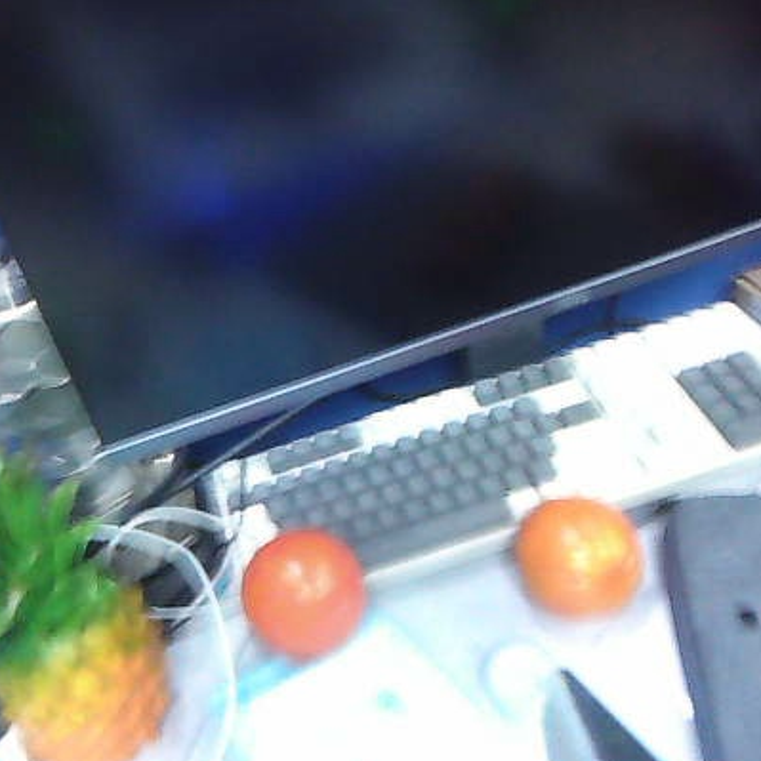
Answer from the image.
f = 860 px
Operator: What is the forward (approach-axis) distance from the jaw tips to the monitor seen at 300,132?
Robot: Roughly 36.4cm ahead of the tips.
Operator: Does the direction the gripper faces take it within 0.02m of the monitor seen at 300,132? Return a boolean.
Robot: False
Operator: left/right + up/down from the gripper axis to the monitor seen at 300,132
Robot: It's 0.5cm to the right and 4.2cm down in the gripper's frame.
